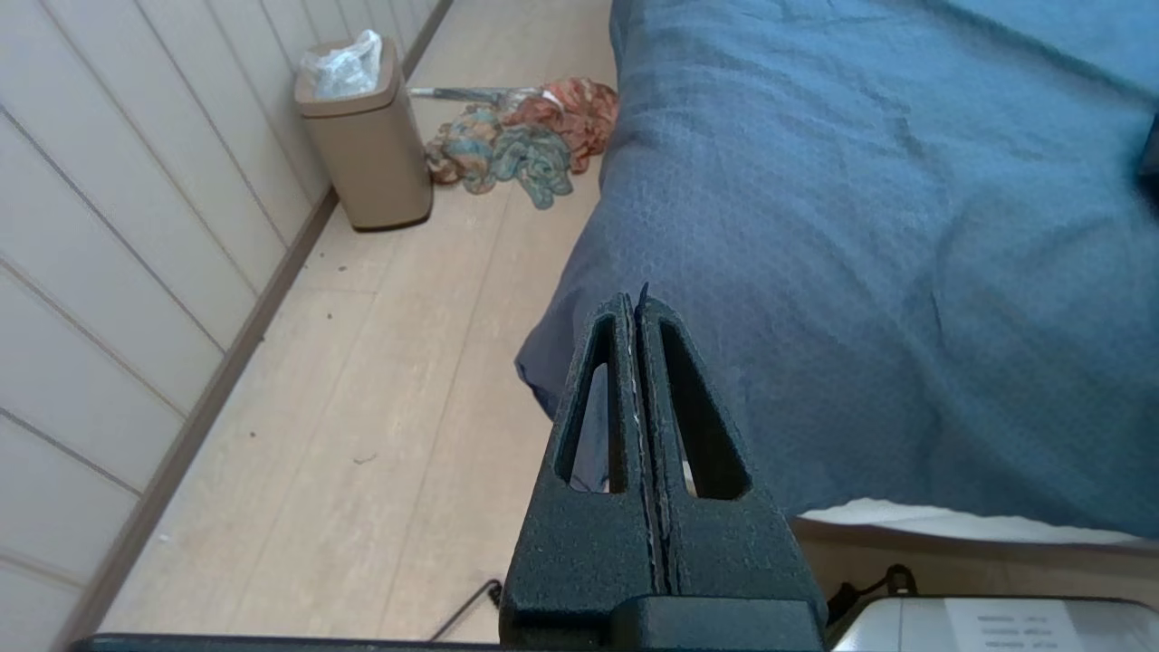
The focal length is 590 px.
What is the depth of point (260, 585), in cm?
88.7
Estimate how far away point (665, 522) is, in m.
0.08
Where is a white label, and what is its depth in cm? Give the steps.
Location: (1000, 626)
Endpoints: (952, 625), (1073, 625)
Span in the image = 1073 − 952 = 121 px
Physical span ≈ 10.9 cm
Distance from the camera = focal length × physical span / span in the image = 590 × 10.9 / 121 = 53.1 cm
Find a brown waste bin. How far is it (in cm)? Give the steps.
Location: (359, 125)
Endpoints: (324, 160), (414, 125)
Span in the image = √((414 − 324)² + (160 − 125)²) = 97 px
Physical span ≈ 18.7 cm
Distance from the camera = focal length × physical span / span in the image = 590 × 18.7 / 97 = 113.7 cm
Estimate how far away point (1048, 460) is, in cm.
37.2
